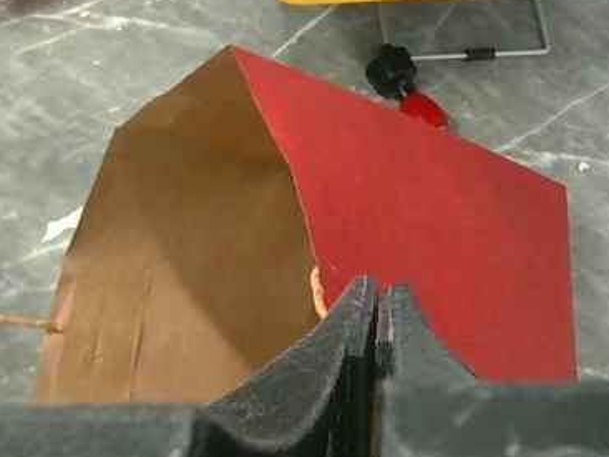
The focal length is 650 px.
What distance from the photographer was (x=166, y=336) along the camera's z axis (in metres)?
0.408

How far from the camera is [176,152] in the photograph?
0.389 m

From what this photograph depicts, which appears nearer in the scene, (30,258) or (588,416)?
(588,416)

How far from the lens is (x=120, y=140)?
377 millimetres

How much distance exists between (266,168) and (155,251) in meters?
0.083

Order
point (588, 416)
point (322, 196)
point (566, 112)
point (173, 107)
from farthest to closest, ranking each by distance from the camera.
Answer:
point (566, 112) > point (173, 107) > point (322, 196) > point (588, 416)

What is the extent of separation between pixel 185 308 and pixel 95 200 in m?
0.082

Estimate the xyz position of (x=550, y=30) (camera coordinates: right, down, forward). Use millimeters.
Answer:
(227, -184, 575)

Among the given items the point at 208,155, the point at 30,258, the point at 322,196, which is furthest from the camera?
the point at 30,258

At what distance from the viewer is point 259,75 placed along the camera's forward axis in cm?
26.6

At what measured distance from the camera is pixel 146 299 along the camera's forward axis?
0.409 meters

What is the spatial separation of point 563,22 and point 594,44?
0.036 meters

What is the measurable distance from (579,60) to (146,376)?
44.9cm

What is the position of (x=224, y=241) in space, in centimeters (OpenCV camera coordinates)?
(-4.8, 0.8, 41.7)

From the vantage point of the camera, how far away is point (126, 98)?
549 mm

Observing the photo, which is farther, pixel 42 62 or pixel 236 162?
pixel 42 62

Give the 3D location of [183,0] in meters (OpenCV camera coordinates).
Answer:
(-0.103, -0.197, 0.580)

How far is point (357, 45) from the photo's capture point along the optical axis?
0.567 meters

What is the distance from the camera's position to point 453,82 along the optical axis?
556 millimetres

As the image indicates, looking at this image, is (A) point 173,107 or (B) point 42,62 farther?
(B) point 42,62

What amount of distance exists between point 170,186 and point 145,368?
10.7 centimetres

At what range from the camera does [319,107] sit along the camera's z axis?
267mm

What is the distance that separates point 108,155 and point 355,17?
11.31 inches
